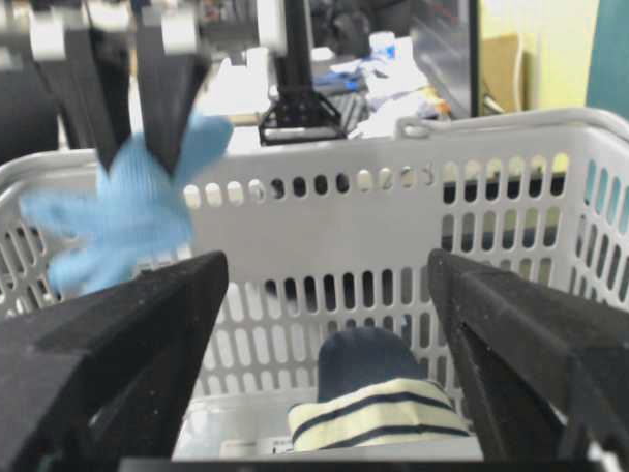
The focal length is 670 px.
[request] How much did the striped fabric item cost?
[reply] I can't tell its price from the photo.
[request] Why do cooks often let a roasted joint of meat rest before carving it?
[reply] Resting helps the meat keep its juices when it is cut.
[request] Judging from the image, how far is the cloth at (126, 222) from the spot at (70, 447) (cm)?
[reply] 20.7
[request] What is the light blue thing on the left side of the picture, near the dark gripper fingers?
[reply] A piece of light blue fabric
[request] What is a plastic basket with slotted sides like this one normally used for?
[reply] It is normally used for holding or carrying things such as laundry.
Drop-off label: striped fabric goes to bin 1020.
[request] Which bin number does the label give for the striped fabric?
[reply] Bin 1020
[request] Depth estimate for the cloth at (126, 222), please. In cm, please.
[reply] 27.9
